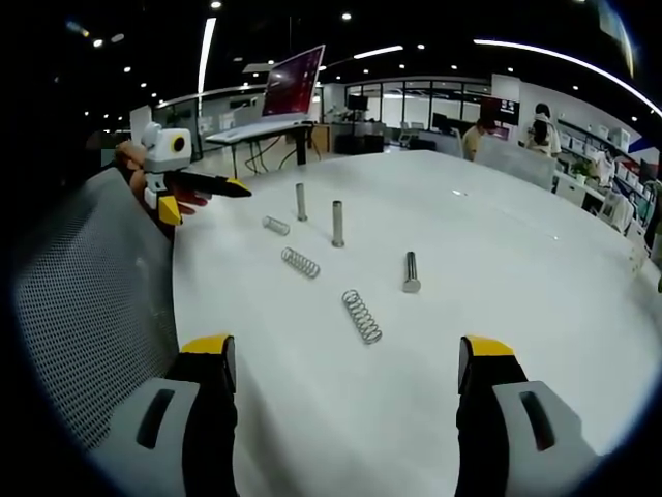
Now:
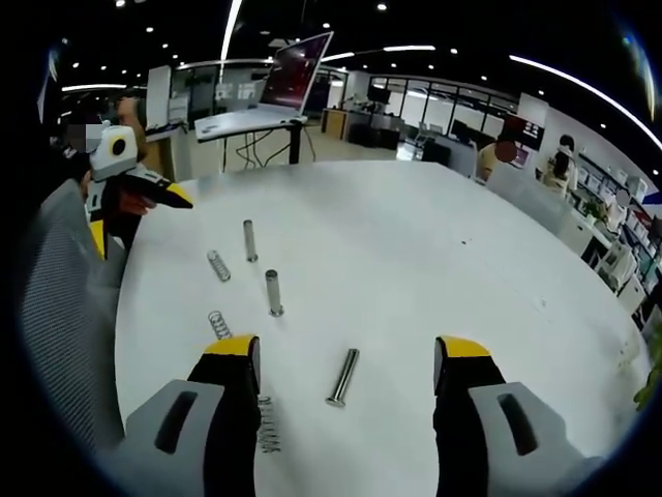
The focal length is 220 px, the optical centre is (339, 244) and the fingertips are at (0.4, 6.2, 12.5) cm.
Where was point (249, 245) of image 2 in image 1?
[300, 207]
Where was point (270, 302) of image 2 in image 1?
[334, 234]
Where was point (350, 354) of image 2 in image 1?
[409, 254]
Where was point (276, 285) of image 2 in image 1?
[340, 213]
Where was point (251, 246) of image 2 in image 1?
[302, 208]
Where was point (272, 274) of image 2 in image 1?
[337, 204]
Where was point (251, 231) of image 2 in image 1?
[304, 193]
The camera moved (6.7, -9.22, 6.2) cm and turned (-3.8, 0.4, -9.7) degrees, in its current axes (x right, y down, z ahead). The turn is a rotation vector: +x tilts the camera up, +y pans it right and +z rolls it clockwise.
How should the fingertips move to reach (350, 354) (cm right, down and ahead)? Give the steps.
Match in image 1: (409, 254)
Lens distortion: too large to triangulate
Depth by eye ≈ 18.8 cm
Right of the camera ≈ 1.1 cm
Down from the camera ≈ 10.3 cm
Offset = (right, down, depth) - fingertips = (1.1, 10.3, 18.8) - (0.4, 6.2, 12.5) = (0.7, 4.1, 6.3) cm
Between the fingers? no
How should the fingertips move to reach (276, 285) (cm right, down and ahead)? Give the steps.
Match in image 1: (340, 213)
Lens distortion: small
With the camera's turn undone = (340, 213) rotated by (3.8, -0.4, 9.7) degrees = (345, 199)
Shift in y = 199 - 285 = -86 px
Pixels from centre = 199 - 244 = -45 px
Depth = (focal length × move down - pixels from centre × move ahead) / shift = (220 × (-9.22) - (-45) × 6.2) / (-86) = (-2028.4 - (-279)) / (-86) = -1749.4 / (-86) = 20.3 cm
Right of the camera ≈ -6.0 cm
Down from the camera ≈ 3.9 cm
Offset = (right, down, depth) - fingertips = (-6.0, 3.9, 20.3) - (0.4, 6.2, 12.5) = (-6.4, -2.3, 7.8) cm
Between the fingers? no
